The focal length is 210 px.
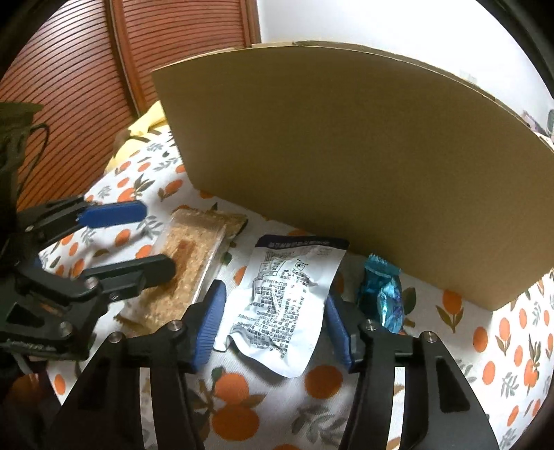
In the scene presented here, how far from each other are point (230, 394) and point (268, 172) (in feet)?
0.432

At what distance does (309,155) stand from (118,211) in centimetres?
14.2

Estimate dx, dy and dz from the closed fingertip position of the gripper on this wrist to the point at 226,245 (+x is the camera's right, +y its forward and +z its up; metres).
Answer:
(-0.031, 0.010, 0.026)

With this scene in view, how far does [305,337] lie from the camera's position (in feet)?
0.288

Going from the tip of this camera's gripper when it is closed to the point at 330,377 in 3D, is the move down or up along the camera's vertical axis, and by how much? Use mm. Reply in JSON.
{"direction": "down", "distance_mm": 43}

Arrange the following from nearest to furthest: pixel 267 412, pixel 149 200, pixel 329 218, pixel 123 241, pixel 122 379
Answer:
pixel 122 379 → pixel 267 412 → pixel 329 218 → pixel 123 241 → pixel 149 200

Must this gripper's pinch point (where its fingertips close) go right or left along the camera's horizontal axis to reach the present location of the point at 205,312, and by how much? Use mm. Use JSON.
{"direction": "left", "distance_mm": 30}

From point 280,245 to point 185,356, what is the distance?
87 mm

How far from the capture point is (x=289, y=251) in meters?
0.125

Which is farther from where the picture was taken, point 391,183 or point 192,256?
point 192,256

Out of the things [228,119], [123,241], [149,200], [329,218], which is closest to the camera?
[228,119]

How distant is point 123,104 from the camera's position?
52.0 cm

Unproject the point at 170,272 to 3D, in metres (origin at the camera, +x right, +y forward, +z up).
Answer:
(-0.054, 0.104, -0.023)

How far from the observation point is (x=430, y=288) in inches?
4.53

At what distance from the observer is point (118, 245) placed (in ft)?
0.532

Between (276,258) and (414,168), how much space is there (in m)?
0.088

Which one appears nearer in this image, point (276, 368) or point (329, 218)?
point (276, 368)

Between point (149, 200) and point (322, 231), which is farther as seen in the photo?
point (149, 200)

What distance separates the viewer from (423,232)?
0.309ft

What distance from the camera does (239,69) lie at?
7.9cm

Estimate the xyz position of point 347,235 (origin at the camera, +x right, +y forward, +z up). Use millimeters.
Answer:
(49, 133, -4)

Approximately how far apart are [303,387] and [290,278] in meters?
0.062

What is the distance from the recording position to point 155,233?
0.167m

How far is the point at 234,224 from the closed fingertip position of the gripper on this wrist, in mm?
52

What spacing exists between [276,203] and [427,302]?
0.420 ft

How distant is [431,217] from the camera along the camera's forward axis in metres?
0.085

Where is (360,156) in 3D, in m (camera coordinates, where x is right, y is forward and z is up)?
(0.040, 0.086, 0.033)
